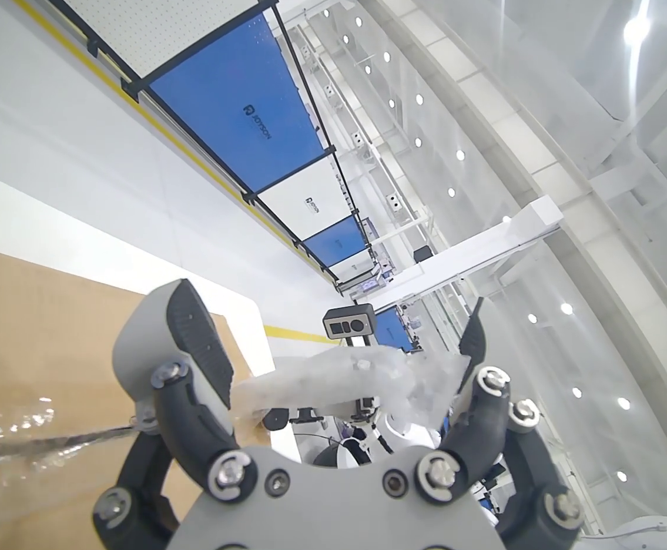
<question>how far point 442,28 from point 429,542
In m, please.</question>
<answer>Roughly 7.19 metres in a straight line.</answer>
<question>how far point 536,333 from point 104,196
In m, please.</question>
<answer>Roughly 7.30 metres in a straight line.</answer>
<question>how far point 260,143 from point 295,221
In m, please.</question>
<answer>Roughly 1.36 metres in a straight line.</answer>
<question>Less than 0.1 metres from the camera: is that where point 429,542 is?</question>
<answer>Yep.</answer>
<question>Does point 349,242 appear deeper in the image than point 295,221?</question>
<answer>Yep.</answer>
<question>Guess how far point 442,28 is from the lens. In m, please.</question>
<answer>It's 5.12 metres away.</answer>
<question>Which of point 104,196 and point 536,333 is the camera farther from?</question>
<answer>Point 536,333.</answer>
